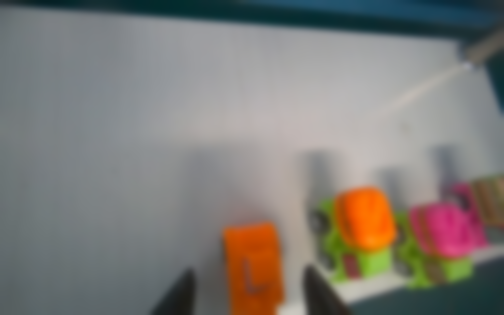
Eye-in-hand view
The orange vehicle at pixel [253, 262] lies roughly 2.3 centimeters from the fingertips.
